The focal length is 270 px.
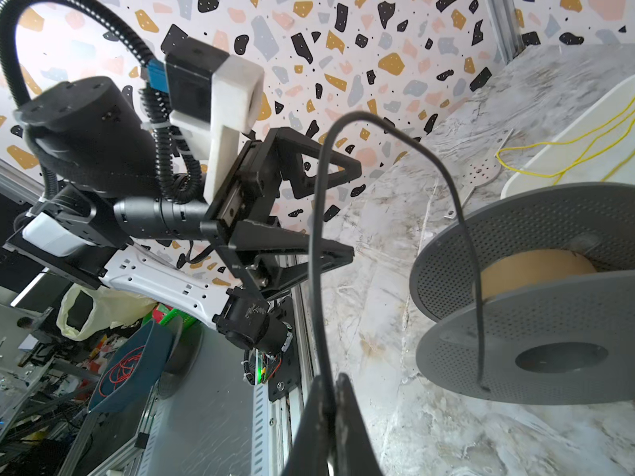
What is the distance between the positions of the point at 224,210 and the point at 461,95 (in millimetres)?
722

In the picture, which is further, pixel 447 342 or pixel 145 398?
pixel 145 398

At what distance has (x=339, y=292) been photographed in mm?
527

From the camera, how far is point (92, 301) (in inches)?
30.33

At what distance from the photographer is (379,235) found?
1.776 ft

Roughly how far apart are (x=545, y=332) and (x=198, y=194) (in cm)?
25.4

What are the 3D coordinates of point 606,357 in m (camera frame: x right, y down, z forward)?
(0.195, 0.075, 0.171)

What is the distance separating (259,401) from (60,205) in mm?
421

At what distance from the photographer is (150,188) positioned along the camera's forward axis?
212 mm

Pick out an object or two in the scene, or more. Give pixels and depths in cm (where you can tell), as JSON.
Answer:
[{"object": "spool", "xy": [566, 329], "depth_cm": 15.4}, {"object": "counter", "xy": [368, 296], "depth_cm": 47.2}, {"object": "cord", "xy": [318, 247]}]

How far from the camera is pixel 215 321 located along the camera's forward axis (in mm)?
456

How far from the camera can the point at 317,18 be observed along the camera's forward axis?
21.92 inches

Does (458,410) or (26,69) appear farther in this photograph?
(26,69)

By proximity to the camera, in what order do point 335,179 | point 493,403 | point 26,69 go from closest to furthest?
point 335,179
point 493,403
point 26,69

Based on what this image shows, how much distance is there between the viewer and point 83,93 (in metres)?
0.181

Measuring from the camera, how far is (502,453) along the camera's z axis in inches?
9.82

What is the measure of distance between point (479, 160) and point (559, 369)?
1.217 feet

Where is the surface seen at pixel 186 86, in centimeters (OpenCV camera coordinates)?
(-6.9, -7.6, 14.5)
